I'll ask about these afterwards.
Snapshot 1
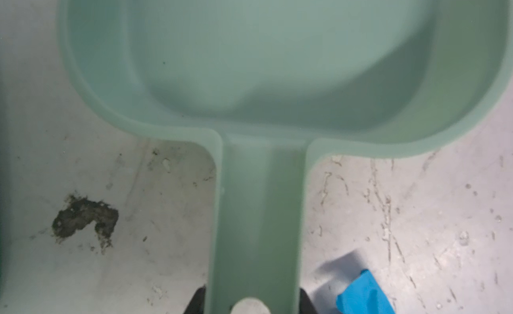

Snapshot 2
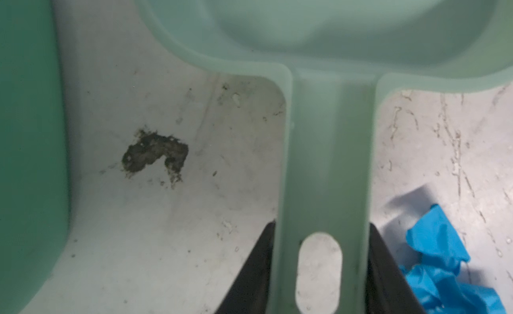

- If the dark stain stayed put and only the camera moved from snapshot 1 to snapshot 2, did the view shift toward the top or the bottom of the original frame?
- The bottom
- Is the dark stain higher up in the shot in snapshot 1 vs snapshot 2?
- No
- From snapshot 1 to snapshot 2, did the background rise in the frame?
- Yes
